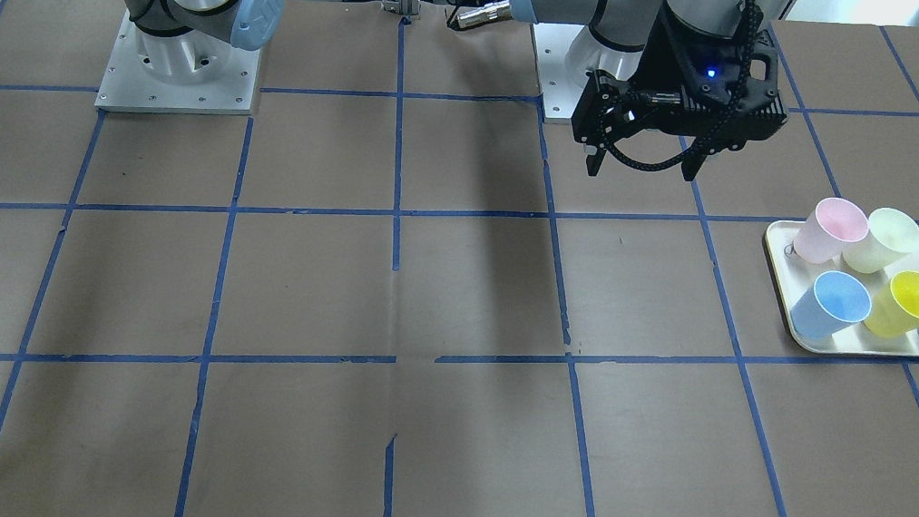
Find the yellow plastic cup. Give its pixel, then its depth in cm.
(910, 300), 88.4 cm
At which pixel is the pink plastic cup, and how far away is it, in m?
(834, 223), 0.943 m
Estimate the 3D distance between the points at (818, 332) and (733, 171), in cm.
30.2
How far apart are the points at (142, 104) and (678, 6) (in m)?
0.893
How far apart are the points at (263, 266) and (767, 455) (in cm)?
72.3
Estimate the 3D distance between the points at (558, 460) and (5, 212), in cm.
86.8
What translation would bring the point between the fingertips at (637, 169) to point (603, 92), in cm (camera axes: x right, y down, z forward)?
-5.5, -4.8, -9.2
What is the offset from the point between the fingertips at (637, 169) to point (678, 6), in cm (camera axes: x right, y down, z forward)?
-1.8, -9.1, -15.5
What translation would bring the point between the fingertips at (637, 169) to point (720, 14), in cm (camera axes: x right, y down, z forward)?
0.3, -7.7, -17.5
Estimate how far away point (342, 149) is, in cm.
103.0
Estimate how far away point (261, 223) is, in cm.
94.8
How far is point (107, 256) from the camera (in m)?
0.909
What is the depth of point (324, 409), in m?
0.811
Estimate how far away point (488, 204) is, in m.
0.986
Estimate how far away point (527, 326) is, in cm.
88.4
